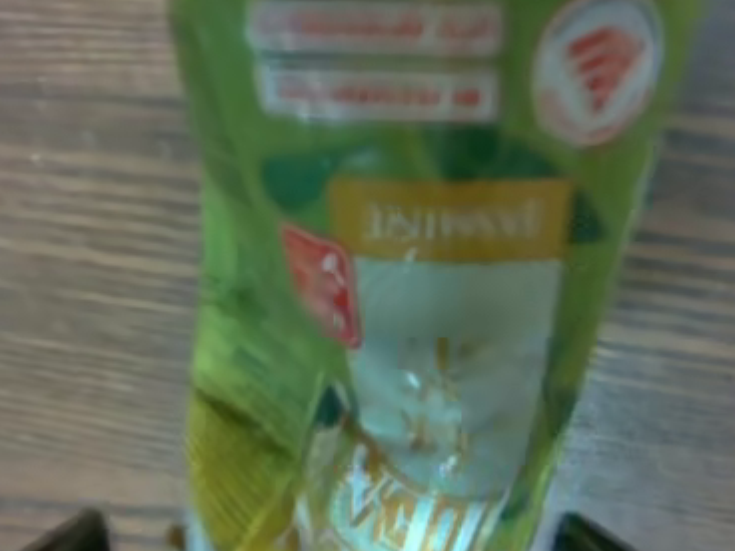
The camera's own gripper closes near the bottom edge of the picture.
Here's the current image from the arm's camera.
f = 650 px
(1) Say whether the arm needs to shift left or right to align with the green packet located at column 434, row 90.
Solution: right
